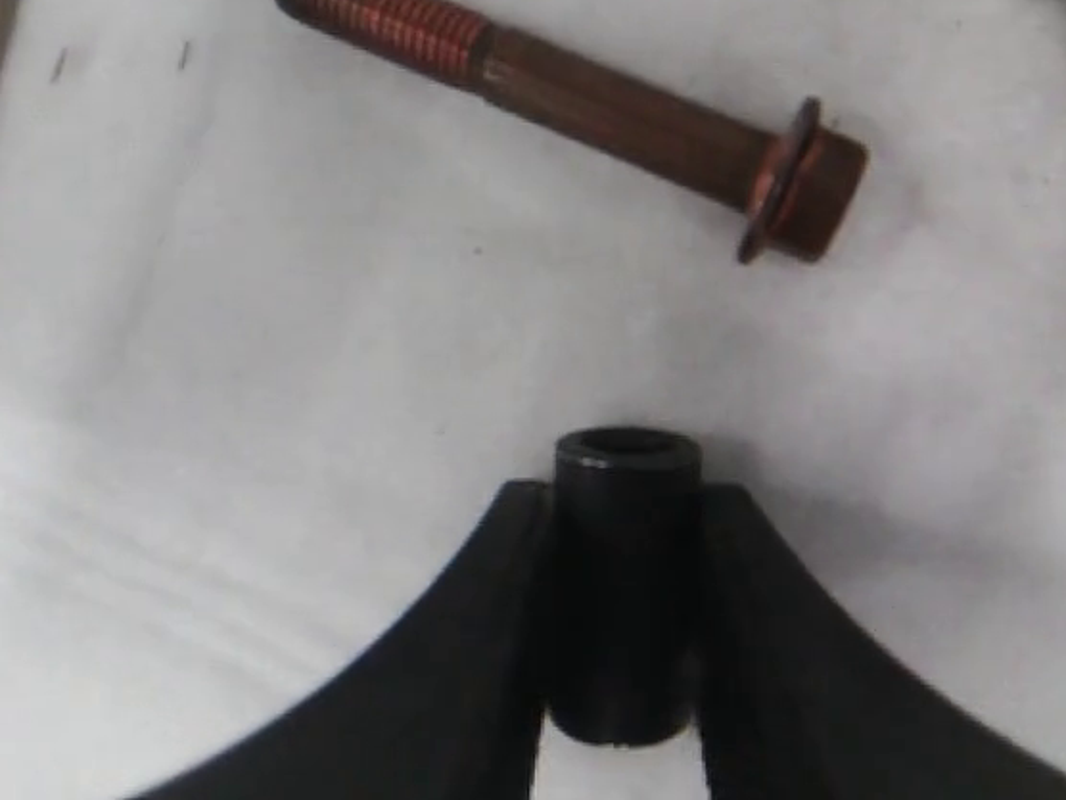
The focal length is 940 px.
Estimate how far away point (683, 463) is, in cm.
10.6
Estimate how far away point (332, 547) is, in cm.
12.7
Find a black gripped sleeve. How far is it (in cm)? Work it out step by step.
Pixel: (627, 607)
Edges: (620, 747), (629, 427)
Apparent span = sqrt((629 - 620)^2 + (747 - 427)^2) = 320 px
True span: about 3.6 cm
Distance from the camera = focal length * true span / apparent span = 940 * 3.6 / 320 = 10.6 cm
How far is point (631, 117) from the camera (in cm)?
10.8
